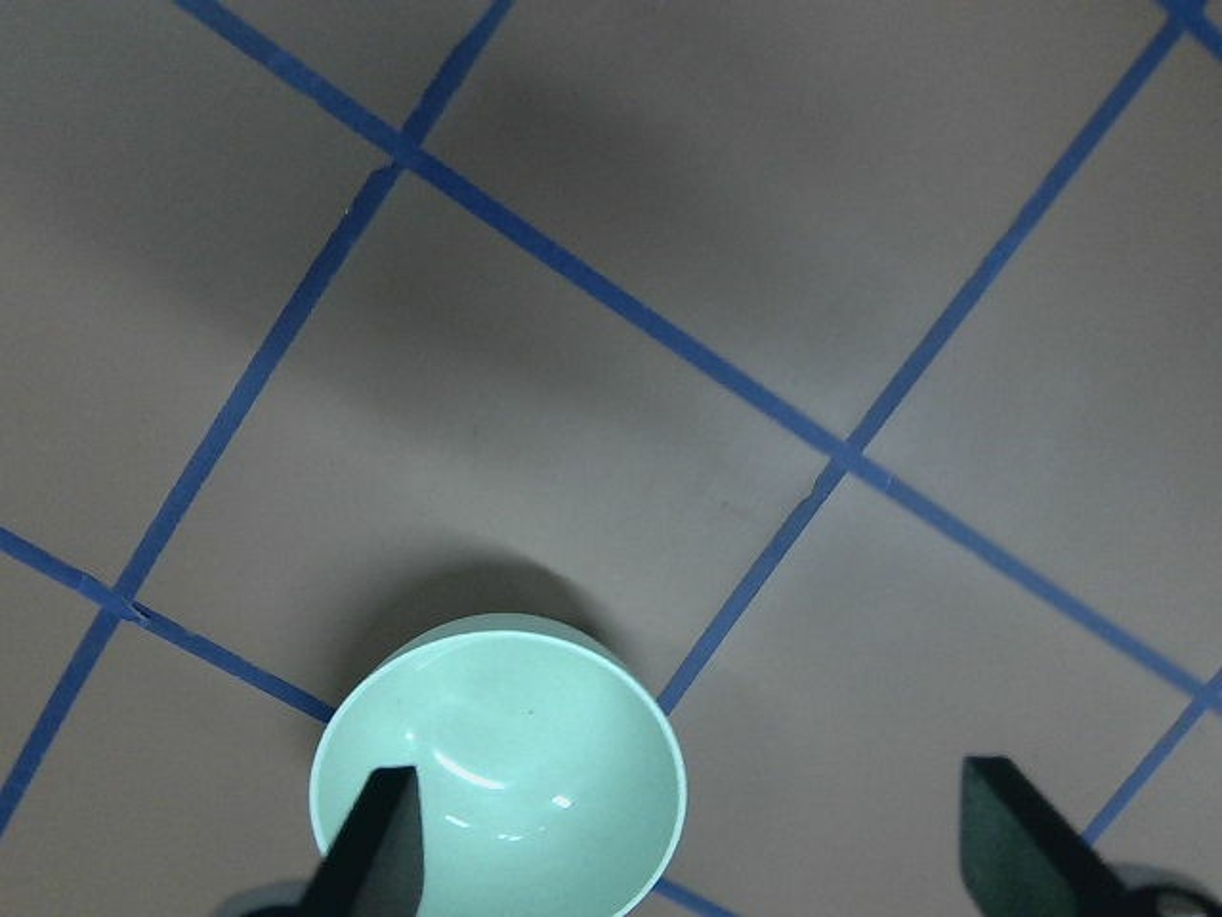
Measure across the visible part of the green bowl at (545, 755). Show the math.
Actual span ≈ 14.2 cm
Edge pixels: (314, 766), (682, 766)
Span in the image = 682 - 314 = 368 px
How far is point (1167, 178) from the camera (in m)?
0.390
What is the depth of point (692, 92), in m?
0.366
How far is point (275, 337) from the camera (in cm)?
37.2
